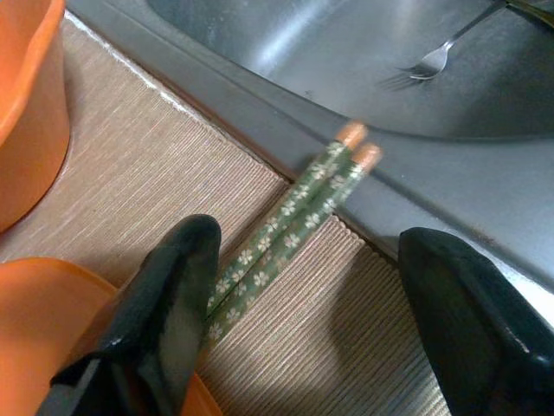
Estimate the distance from the camera to the counter mat at pixel (157, 172). (in millimeters) -> 160 mm, roughly.
closest to cam between the green chopsticks at pixel (301, 214) and pixel (109, 274)? -> It looks like the green chopsticks at pixel (301, 214) is nearer.
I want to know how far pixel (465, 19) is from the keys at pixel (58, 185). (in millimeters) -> The camera can't see the keys from here.
